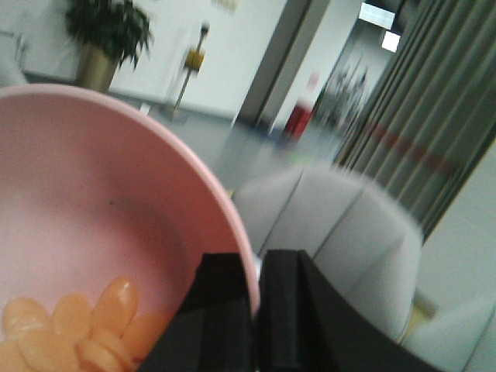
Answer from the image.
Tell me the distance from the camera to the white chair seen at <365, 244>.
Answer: 886 millimetres.
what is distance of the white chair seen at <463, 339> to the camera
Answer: 752 millimetres.
